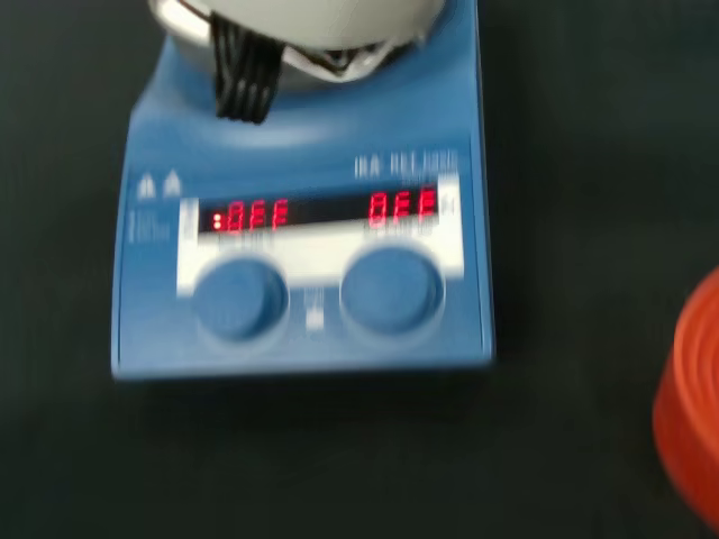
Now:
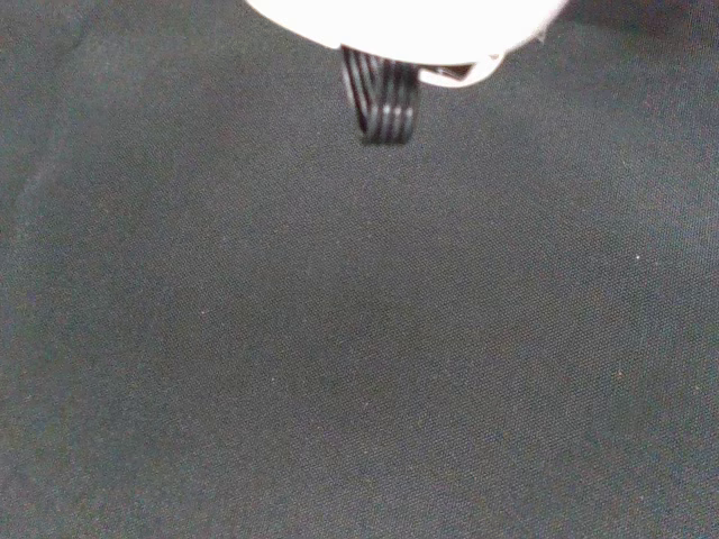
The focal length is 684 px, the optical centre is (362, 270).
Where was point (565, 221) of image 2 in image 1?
out of view
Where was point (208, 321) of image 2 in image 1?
out of view
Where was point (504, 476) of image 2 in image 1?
out of view
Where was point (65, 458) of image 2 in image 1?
out of view
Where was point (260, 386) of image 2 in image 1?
out of view
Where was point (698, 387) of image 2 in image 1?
out of view
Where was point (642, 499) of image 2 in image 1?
out of view
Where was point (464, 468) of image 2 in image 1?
out of view
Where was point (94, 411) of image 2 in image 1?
out of view
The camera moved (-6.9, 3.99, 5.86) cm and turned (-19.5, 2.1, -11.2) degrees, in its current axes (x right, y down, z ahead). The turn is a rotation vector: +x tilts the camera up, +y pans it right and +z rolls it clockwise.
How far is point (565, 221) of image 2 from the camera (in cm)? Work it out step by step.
Same point in image 1: out of view, so can't triangulate
Depth ≈ 20.7 cm
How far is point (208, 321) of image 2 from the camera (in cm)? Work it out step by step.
Same point in image 1: out of view, so can't triangulate
Depth ≈ 20.8 cm
